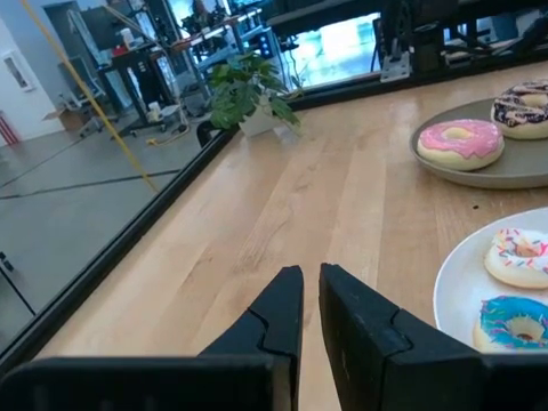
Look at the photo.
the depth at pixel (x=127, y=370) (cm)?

3.4

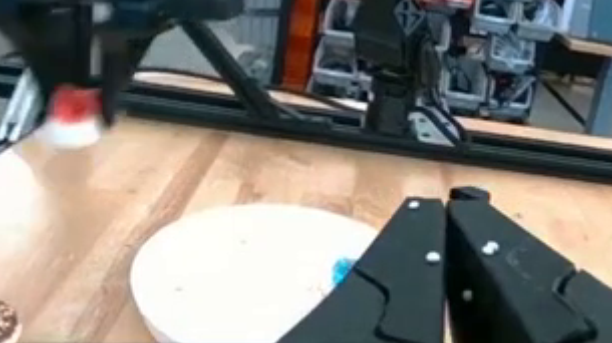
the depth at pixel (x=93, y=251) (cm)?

48.7

